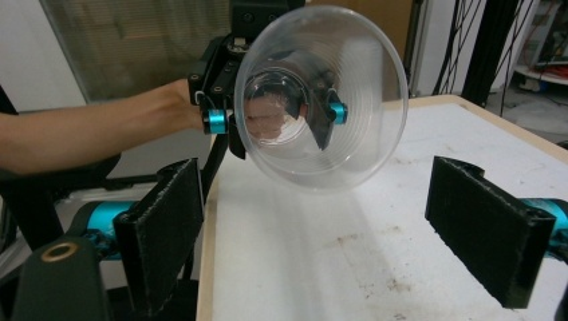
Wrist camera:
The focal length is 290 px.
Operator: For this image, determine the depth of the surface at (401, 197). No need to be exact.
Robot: Its depth is about 38 cm.
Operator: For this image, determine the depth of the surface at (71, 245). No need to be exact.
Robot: Its depth is about 6 cm.
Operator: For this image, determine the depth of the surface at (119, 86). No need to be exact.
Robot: Its depth is about 226 cm.
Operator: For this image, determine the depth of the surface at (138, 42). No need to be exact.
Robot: Its depth is about 213 cm.
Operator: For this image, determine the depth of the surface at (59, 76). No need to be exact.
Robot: Its depth is about 219 cm.
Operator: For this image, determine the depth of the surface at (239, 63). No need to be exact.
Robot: Its depth is about 23 cm.
